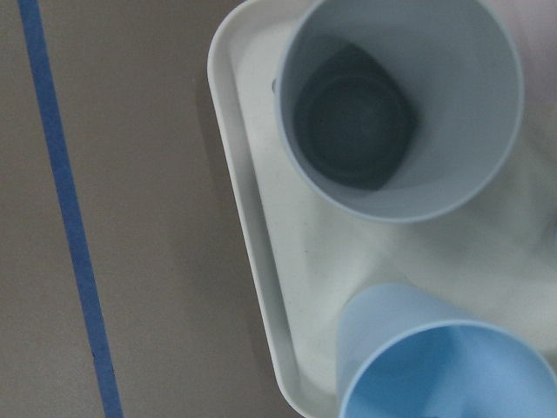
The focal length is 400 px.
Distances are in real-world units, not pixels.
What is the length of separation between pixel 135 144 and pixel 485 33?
0.162 metres

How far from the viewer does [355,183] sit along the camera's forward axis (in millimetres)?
202

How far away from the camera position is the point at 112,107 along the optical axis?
0.206 m

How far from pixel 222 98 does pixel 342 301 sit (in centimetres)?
12.1

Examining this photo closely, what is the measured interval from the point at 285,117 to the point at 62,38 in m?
0.139

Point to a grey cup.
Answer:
(401, 104)

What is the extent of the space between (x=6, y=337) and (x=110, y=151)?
0.385ft

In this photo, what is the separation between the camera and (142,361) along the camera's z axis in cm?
22.1

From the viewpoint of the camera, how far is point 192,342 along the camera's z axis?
0.220 metres

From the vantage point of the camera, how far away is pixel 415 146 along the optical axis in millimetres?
192

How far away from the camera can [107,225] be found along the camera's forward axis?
0.213m

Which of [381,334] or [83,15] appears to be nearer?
[381,334]

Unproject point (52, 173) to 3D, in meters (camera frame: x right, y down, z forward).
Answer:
(-0.117, -0.020, 0.210)

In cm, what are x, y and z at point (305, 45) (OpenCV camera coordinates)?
(0.9, -6.0, 14.7)

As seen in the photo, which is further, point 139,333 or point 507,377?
point 139,333

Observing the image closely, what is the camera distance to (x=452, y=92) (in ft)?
0.513

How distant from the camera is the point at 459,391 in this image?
19.2 centimetres
